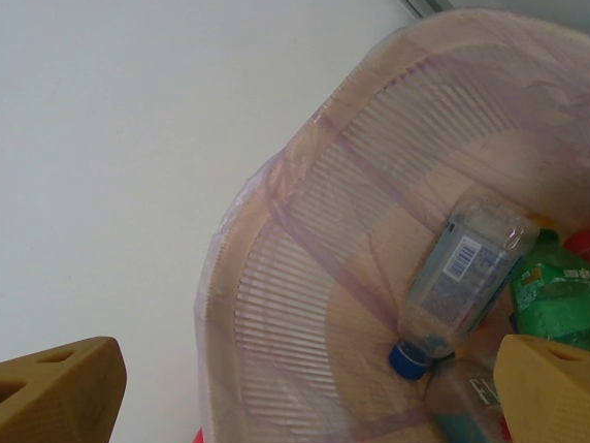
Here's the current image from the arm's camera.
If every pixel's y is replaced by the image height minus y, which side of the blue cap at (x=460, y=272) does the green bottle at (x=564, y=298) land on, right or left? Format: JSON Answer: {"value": "right"}
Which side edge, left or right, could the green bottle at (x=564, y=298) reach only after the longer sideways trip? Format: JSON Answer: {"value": "left"}
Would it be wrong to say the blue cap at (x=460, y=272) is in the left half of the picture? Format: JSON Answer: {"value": "yes"}
